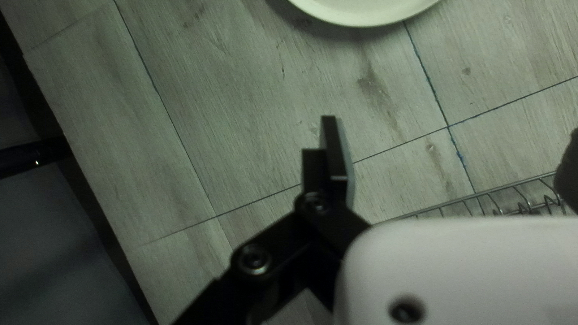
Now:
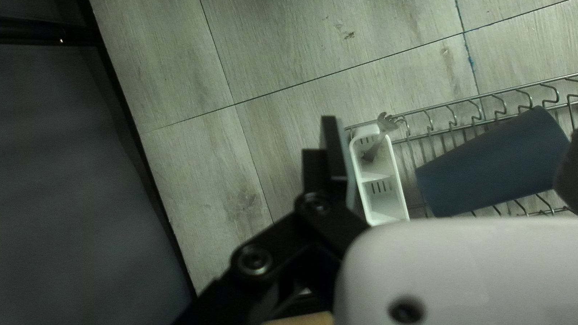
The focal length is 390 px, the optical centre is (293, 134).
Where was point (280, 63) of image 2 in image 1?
[258, 172]
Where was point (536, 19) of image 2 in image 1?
[525, 107]
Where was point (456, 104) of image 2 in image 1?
[449, 205]
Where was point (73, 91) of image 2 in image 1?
[51, 219]
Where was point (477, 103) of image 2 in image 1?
[472, 203]
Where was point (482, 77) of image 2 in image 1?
[474, 171]
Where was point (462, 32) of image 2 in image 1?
[447, 126]
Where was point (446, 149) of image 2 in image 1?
hidden
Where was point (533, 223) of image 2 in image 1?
on the gripper
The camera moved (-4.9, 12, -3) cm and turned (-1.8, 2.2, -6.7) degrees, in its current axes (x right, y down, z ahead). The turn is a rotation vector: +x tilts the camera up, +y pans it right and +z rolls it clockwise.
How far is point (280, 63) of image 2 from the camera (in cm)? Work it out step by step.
Same point in image 1: (258, 172)
Lens distortion: small
Without the rotation = (258, 172) rotated by (1.8, -2.2, 6.7) degrees = (239, 155)
Shift in y = 155 − 63 = 92 px
Pixels from centre = 155 − 134 = 21 px
Depth = (focal length × move down − pixels from centre × move ahead) ÷ shift = (390 × 12 − 21 × (-3)) ÷ 92 = (4680 − (-63)) ÷ 92 = 4743 ÷ 92 = 51.6 cm
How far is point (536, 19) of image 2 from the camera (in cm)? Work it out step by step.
Same point in image 1: (525, 107)
Lens distortion: small
Without the rotation = (525, 107) rotated by (1.8, -2.2, 6.7) degrees = (508, 121)
Shift in y = 121 − 19 = 102 px
Pixels from centre = 121 − 134 = -13 px
Depth = (focal length × move down − pixels from centre × move ahead) ÷ shift = (390 × 12 − (-13) × (-3)) ÷ 102 = (4680 − 39) ÷ 102 = 4641 ÷ 102 = 45.5 cm
